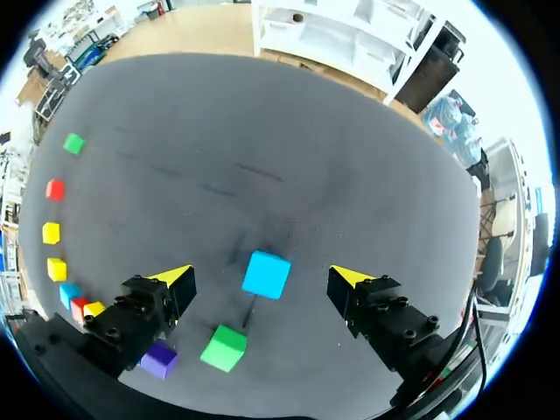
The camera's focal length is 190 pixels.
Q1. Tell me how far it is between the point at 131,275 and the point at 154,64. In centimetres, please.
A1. around 36.2 cm

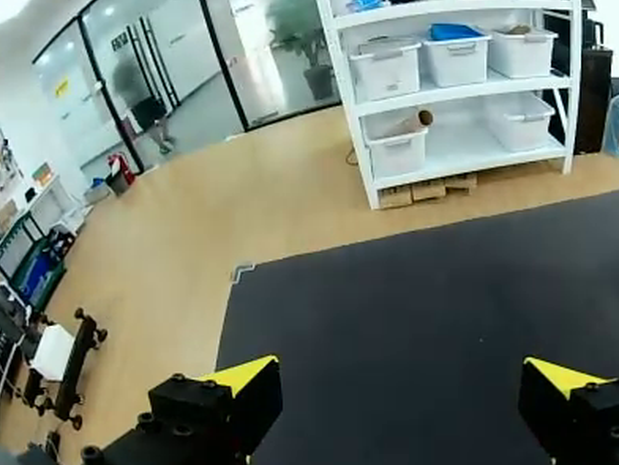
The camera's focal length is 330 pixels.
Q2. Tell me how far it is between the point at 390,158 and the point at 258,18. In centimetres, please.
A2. around 207.8 cm

